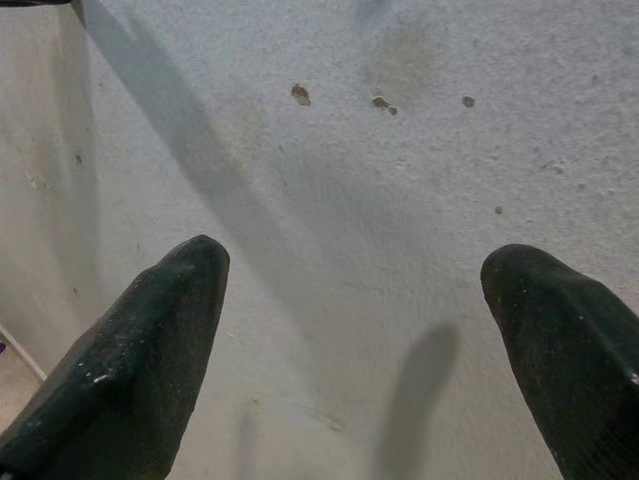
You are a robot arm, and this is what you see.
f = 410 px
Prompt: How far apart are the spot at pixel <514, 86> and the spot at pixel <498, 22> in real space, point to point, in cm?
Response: approx. 1.6 cm

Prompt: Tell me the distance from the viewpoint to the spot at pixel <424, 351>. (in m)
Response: approx. 0.163 m

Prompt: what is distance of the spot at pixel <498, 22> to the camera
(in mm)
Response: approx. 101 mm

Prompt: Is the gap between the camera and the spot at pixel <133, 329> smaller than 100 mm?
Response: yes

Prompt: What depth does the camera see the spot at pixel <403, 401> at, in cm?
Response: approx. 18.3 cm

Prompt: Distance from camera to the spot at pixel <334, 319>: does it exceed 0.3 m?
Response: no

